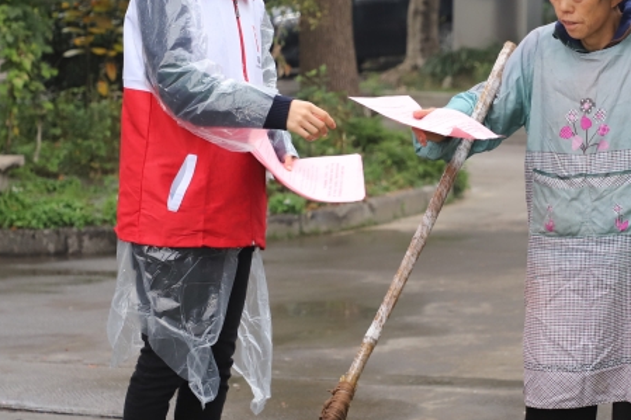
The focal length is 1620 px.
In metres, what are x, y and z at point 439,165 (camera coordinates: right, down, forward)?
(0.88, -0.32, 11.46)

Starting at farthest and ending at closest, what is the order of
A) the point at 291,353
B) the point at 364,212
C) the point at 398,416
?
the point at 364,212
the point at 291,353
the point at 398,416

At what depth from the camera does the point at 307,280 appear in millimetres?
8485

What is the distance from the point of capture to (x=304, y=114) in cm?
388

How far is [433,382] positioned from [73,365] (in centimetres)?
152

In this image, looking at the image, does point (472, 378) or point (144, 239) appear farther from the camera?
point (472, 378)

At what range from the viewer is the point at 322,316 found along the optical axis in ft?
24.6

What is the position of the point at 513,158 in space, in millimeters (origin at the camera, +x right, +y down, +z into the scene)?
(1766, -463, 14354)

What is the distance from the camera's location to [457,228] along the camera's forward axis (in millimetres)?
10162

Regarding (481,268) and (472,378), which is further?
(481,268)

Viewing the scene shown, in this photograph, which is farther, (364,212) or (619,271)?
(364,212)

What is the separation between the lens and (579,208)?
392 cm

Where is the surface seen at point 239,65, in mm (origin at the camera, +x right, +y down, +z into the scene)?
(-196, -376, 4226)

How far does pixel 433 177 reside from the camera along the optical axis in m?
11.4

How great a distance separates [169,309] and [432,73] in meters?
17.4

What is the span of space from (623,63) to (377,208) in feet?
21.7

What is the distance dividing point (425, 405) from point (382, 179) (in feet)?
18.2

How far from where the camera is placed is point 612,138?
154 inches

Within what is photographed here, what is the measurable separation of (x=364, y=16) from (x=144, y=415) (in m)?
20.7

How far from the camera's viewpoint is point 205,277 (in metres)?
4.14

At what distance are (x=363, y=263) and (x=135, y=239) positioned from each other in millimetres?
4883

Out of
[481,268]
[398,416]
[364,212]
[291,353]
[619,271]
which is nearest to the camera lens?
[619,271]

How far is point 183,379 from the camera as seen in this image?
421 centimetres
